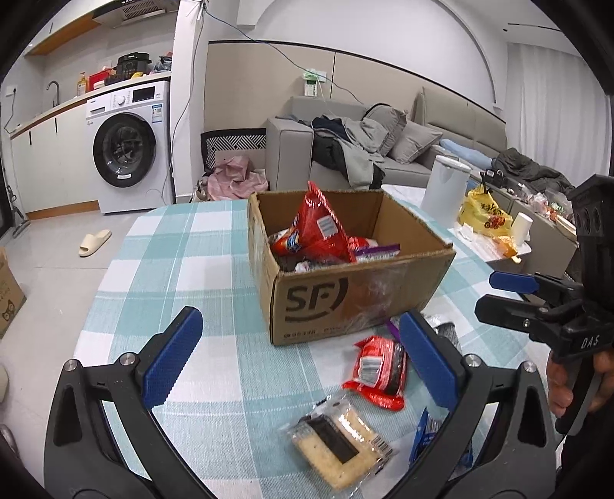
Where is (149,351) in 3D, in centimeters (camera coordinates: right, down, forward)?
(-5.5, 4.0, 6.6)

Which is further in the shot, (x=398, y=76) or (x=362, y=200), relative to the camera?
(x=398, y=76)

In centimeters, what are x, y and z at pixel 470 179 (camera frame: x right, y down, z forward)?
(95.6, -34.6, 104.5)

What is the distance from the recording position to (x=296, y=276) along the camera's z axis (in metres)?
0.17

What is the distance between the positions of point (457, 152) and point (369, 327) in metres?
2.06

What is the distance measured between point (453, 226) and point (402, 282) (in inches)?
27.49

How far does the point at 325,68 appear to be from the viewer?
5.005 ft

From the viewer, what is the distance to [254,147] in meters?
1.77

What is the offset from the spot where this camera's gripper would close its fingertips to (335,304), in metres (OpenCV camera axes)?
(0.031, 0.021, 0.071)

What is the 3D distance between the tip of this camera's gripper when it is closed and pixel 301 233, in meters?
0.10

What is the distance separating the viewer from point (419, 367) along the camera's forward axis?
0.259ft

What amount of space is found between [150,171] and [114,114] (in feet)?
1.48

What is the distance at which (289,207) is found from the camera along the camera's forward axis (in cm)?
30.6

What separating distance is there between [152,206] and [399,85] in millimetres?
2256

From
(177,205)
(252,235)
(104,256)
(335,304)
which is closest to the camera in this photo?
(335,304)

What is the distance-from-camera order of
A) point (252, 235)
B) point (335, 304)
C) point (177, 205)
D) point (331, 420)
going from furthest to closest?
point (177, 205), point (252, 235), point (335, 304), point (331, 420)

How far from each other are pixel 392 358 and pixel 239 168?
69.84 inches

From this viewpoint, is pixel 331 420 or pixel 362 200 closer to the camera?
pixel 331 420

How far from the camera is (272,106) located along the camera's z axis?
5.360 feet

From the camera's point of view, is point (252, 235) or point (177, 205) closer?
point (252, 235)

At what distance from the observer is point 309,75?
1.50 meters

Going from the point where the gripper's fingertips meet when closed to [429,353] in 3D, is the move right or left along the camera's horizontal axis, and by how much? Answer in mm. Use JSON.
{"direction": "right", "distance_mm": 50}

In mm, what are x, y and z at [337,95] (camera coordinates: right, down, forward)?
(303, -1192, 1664)

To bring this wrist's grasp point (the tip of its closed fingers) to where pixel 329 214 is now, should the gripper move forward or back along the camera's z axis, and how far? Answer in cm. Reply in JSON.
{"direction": "forward", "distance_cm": 8.1}

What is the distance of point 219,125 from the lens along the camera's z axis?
5.360 feet

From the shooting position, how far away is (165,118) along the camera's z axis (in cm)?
107.9

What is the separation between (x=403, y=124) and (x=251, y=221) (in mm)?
1600
